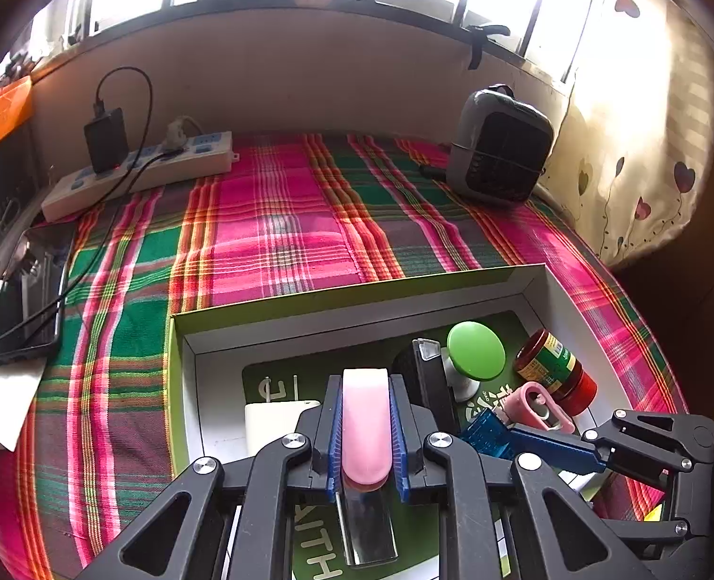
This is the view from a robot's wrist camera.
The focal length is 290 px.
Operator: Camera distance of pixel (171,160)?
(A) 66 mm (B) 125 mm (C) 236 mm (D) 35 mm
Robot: C
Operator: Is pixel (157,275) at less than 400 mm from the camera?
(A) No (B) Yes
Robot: B
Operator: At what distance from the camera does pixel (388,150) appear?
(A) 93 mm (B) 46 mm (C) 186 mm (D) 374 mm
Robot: D
